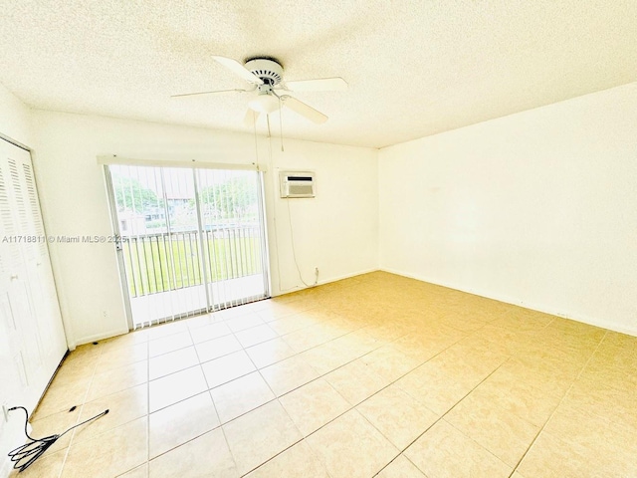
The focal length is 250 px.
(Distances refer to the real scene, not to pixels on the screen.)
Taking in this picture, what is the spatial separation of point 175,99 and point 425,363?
3222 mm

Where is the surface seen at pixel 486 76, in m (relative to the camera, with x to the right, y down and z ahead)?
(1.40, -1.36, 2.07)

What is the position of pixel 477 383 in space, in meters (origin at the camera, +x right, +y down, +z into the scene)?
(1.20, 1.10, 1.88)

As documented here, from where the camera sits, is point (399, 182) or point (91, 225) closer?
point (91, 225)

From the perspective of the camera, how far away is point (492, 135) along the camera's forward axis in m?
3.24

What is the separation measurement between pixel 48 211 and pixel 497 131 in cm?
512

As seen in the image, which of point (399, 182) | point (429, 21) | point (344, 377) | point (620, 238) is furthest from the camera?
point (399, 182)

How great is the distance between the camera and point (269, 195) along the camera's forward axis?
12.0 ft

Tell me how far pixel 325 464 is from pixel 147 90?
2.96 metres

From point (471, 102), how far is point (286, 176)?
8.06ft

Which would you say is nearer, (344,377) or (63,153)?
(344,377)

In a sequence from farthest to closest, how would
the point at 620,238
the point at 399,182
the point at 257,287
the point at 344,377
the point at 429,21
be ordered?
1. the point at 399,182
2. the point at 257,287
3. the point at 620,238
4. the point at 344,377
5. the point at 429,21

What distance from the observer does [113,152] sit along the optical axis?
2.68 metres

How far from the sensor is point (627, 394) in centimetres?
173

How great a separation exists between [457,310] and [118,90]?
4.16 m

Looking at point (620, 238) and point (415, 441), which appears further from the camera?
point (620, 238)

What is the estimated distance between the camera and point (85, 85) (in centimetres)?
195

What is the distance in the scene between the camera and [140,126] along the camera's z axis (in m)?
2.79

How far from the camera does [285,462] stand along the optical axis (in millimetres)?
1357

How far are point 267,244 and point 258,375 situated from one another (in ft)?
6.49

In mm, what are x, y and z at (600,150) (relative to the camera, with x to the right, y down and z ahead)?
(2845, -888, 2498)

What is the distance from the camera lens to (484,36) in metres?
1.56

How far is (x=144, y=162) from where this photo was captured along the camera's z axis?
9.07 ft
